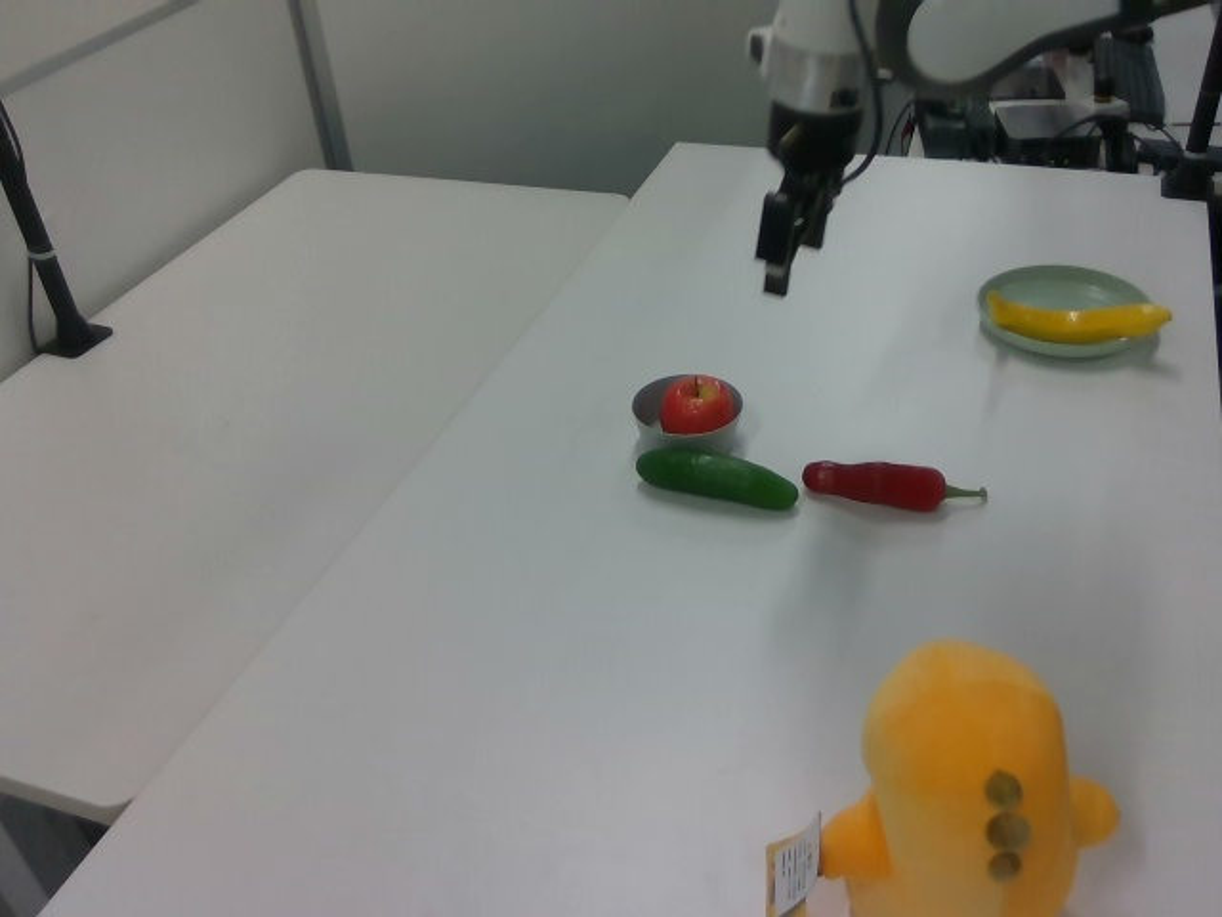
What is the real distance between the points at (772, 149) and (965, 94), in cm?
19.3
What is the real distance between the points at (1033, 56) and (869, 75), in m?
0.149
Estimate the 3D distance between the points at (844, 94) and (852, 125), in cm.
3.9
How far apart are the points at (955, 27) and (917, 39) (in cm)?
2.5
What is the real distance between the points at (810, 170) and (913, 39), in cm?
18.5
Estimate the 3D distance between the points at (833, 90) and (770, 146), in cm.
8.3
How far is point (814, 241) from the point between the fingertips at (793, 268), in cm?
4.4
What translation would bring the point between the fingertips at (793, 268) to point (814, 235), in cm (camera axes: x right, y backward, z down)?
2.3, -2.0, -3.4
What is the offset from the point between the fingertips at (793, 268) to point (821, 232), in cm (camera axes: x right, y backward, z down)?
2.9, -1.4, -3.6
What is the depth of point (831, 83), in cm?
90.3
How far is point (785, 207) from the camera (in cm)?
95.3
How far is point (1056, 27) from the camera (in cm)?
77.2
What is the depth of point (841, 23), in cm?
87.5
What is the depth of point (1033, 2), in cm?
76.3
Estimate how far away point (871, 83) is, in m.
0.922
